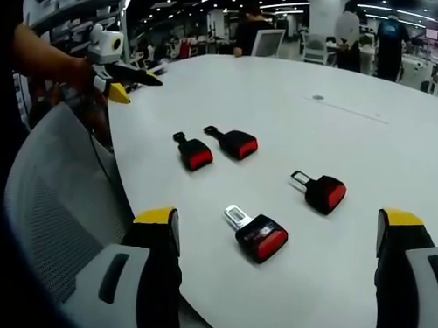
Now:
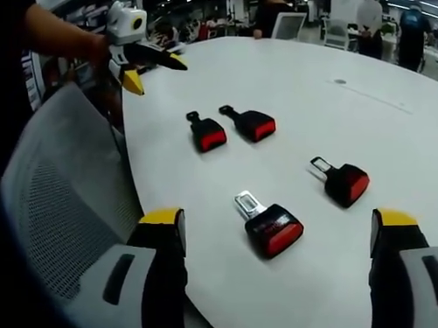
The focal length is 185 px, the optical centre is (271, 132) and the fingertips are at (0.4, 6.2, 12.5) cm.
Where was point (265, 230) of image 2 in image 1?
[253, 238]
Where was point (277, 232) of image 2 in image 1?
[264, 238]
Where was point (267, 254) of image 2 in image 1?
[257, 259]
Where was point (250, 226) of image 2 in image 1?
[240, 235]
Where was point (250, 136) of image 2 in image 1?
[234, 154]
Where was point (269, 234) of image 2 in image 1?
[258, 241]
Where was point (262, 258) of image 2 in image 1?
[252, 263]
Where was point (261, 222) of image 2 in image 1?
[250, 231]
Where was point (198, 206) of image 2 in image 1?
[190, 220]
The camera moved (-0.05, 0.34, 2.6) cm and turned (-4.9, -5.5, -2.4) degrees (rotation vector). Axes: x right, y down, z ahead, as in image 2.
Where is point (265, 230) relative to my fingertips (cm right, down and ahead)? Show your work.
Match in image 1: (253, 238)
Lens distortion: too large to triangulate
Depth ~ 16.7 cm
Right of the camera ~ -0.6 cm
Down from the camera ~ 9.9 cm
From the fingertips = (right, down, depth) - fingertips = (-0.6, 9.9, 16.7) - (0.4, 6.2, 12.5) = (-1.0, 3.7, 4.2) cm
Would closing now pinch that exact spot? no
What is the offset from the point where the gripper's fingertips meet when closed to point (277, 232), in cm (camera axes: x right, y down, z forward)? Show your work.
Match in image 1: (264, 238)
Lens distortion: too large to triangulate
Depth ~ 16.6 cm
Right of the camera ~ 0.6 cm
Down from the camera ~ 10.0 cm
From the fingertips = (right, down, depth) - fingertips = (0.6, 10.0, 16.6) - (0.4, 6.2, 12.5) = (0.2, 3.8, 4.1) cm
Would closing now pinch that exact spot? no
